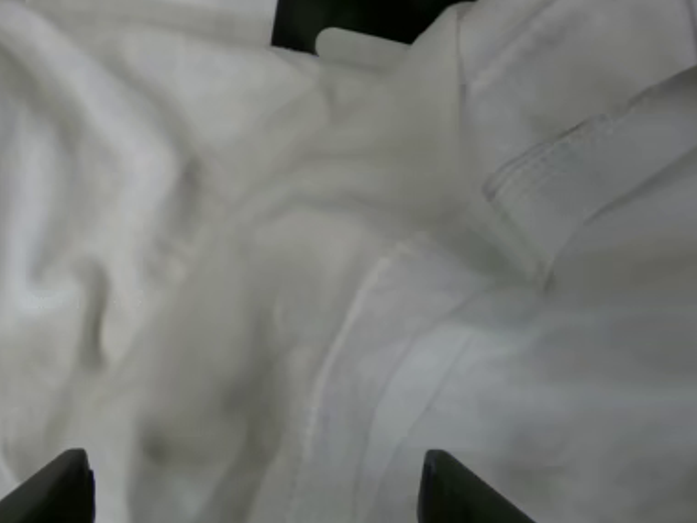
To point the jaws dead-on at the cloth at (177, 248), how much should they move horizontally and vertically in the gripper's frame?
left: 1.8cm and up: 1.8cm

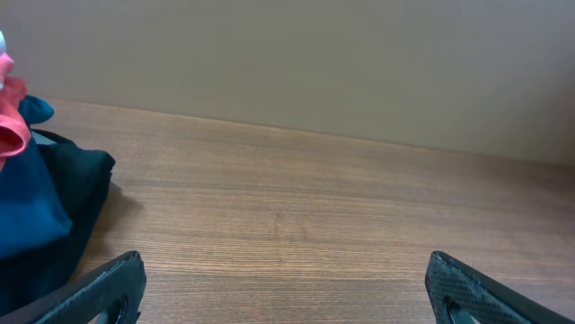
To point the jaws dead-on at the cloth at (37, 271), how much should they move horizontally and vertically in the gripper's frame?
left: 19.0cm and down: 9.8cm

